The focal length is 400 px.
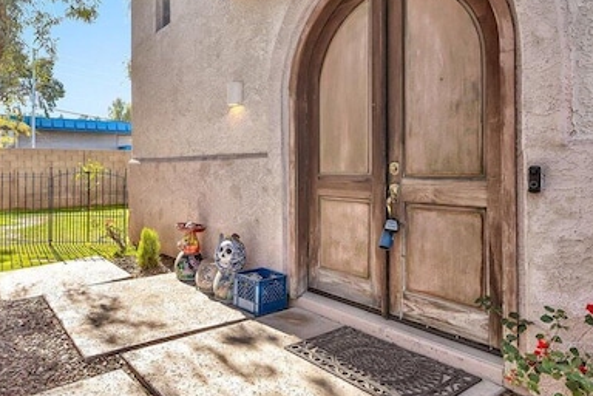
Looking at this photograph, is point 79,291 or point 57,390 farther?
point 79,291

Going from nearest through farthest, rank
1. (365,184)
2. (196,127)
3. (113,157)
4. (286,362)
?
(286,362), (365,184), (196,127), (113,157)

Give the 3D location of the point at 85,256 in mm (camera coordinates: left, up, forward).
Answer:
(3916, -1064, 6906)

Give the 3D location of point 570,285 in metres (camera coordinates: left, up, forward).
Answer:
(-1.68, -0.53, 2.88)

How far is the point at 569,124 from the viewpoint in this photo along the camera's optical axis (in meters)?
2.81

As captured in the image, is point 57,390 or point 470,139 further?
point 470,139

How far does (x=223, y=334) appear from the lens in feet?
12.4

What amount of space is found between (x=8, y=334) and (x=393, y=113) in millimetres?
4258

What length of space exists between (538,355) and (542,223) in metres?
0.82

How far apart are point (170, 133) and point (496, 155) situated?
4.97 m

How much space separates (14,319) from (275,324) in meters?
2.78

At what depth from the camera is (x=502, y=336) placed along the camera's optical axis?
3350 mm

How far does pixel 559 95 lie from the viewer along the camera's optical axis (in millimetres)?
2821

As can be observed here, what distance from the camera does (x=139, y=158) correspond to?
7538mm

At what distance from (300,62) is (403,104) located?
1283 mm

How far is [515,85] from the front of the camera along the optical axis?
307 cm

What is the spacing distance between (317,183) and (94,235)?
685 cm

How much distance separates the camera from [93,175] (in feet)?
46.8

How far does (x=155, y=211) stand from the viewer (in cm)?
697

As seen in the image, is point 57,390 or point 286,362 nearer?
point 57,390

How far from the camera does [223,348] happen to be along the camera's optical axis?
348cm

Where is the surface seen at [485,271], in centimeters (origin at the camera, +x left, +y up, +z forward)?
(-144, -56, 348)

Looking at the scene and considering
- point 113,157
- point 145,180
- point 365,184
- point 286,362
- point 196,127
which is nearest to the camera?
point 286,362
